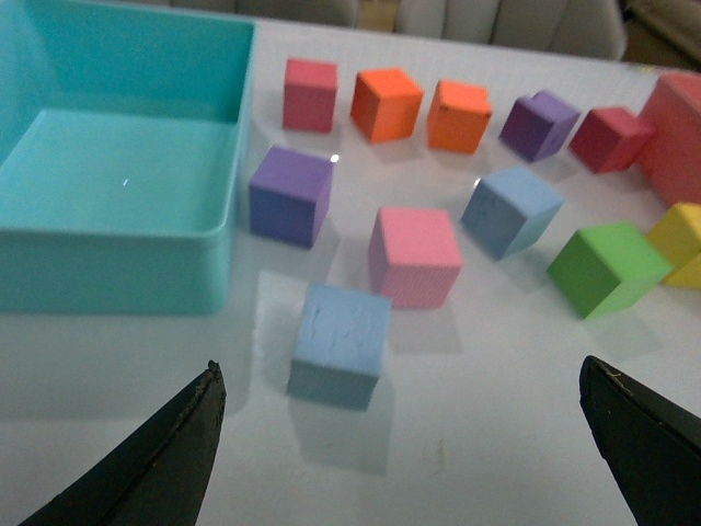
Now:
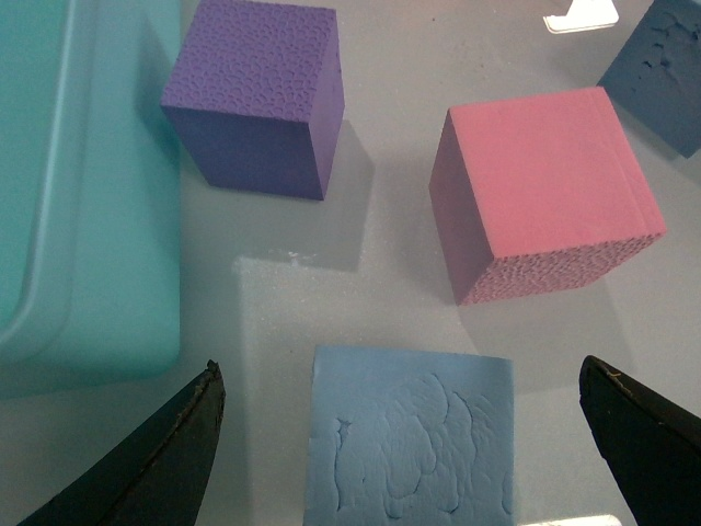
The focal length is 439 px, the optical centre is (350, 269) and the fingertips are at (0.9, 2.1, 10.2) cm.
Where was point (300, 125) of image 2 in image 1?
[312, 202]
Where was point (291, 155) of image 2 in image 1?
[303, 218]
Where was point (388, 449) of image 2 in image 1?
[335, 320]
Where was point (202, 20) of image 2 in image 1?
[271, 155]
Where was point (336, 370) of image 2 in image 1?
[318, 292]
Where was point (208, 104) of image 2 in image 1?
[271, 187]
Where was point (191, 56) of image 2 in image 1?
[265, 167]
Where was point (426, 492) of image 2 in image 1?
[349, 337]
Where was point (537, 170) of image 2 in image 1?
[413, 235]
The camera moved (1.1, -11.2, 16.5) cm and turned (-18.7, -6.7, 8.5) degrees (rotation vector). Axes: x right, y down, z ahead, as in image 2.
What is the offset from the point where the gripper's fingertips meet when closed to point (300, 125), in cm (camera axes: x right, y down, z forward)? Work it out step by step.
Same point in image 1: (312, 202)
Lens distortion: small
Without the rotation = (312, 202) rotated by (18.7, 6.7, -8.5) degrees = (340, 46)
Parallax in y = 46 - 125 = -79 px
Pixels from centre = 46 - 269 = -223 px
Depth = (focal length * move down - pixels from centre * move ahead) / parallax = (439 * (-11.2) - (-223) * 16.5) / (-79) = (-4916.8 - (-3679.5)) / (-79) = -1237.3 / (-79) = 15.7 cm
Right of the camera = (x - centre x) * depth / focal length = (300 - 350) * 15.7 / 439 = -1.8 cm
Down from the camera = (y - centre y) * depth / focal length = (125 - 269) * 15.7 / 439 = -5.1 cm
From the fingertips = (right, down, depth) - fingertips = (-1.8, -5.1, 15.7) - (0.9, 2.1, 10.2) = (-2.7, -7.2, 5.5) cm
Is that point where the fingertips would close? no
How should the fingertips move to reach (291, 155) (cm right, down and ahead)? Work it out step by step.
Same point in image 1: (303, 218)
Lens distortion: small
Without the rotation = (303, 218) rotated by (18.7, 6.7, -8.5) degrees = (334, 67)
Parallax in y = 67 - 155 = -88 px
Pixels from centre = 67 - 269 = -202 px
Depth = (focal length * move down - pixels from centre * move ahead) / parallax = (439 * (-11.2) - (-202) * 16.5) / (-88) = (-4916.8 - (-3333)) / (-88) = -1583.8 / (-88) = 18.0 cm
Right of the camera = (x - centre x) * depth / focal length = (291 - 350) * 18.0 / 439 = -2.4 cm
Down from the camera = (y - centre y) * depth / focal length = (155 - 269) * 18.0 / 439 = -4.7 cm
From the fingertips = (right, down, depth) - fingertips = (-2.4, -4.7, 18.0) - (0.9, 2.1, 10.2) = (-3.3, -6.8, 7.8) cm
Is that point where the fingertips would close? no
